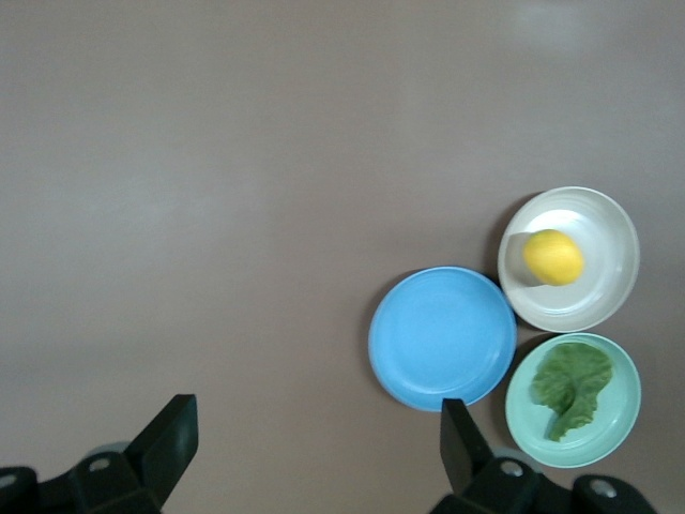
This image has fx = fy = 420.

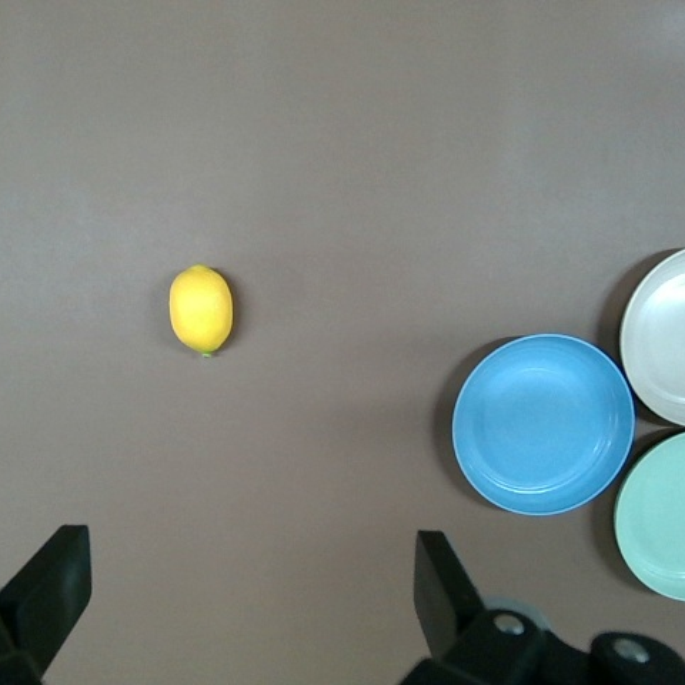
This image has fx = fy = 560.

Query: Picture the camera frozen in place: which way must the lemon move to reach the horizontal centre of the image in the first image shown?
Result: Left.
